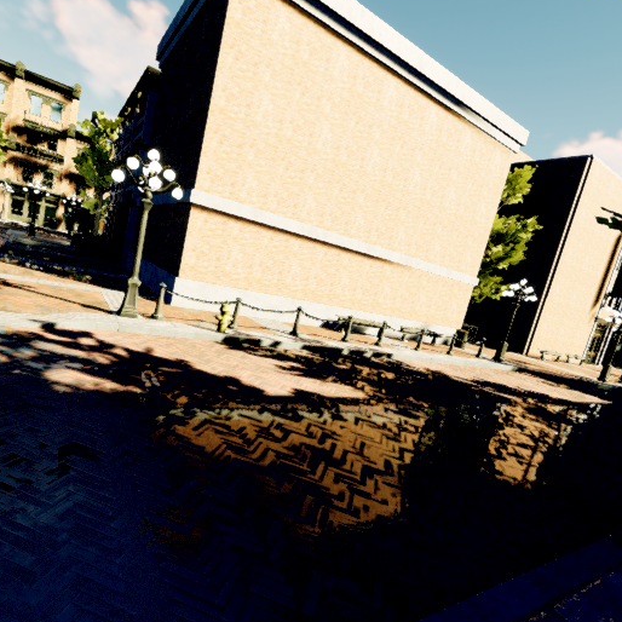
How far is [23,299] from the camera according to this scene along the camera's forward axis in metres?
8.19

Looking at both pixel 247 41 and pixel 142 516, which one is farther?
pixel 247 41

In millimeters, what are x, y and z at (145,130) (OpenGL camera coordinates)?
(-8218, 8913, -19307)

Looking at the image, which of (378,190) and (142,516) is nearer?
(142,516)

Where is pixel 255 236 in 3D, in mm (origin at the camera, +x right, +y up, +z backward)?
(-1834, 2415, -12813)

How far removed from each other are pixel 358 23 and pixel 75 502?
15.1m

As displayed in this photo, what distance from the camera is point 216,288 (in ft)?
40.4

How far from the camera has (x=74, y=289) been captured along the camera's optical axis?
10465 mm

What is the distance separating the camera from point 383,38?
1359 cm

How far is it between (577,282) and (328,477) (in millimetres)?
27286

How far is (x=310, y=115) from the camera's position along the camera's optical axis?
13.0 m

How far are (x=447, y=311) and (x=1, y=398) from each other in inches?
707

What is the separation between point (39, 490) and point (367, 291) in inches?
552

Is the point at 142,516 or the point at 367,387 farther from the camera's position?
the point at 367,387

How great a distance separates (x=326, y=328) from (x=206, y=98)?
27.9ft

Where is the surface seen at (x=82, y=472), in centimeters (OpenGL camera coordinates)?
(-194, -137, -313)

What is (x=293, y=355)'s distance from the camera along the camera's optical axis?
31.2 feet

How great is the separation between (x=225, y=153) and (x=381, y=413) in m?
9.05

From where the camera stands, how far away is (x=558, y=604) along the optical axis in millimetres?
2814

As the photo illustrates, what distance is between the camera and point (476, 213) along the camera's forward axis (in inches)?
730

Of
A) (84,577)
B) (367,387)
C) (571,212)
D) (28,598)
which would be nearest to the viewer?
(28,598)

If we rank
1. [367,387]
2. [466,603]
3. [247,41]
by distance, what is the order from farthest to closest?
1. [247,41]
2. [367,387]
3. [466,603]

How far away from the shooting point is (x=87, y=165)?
96.2ft
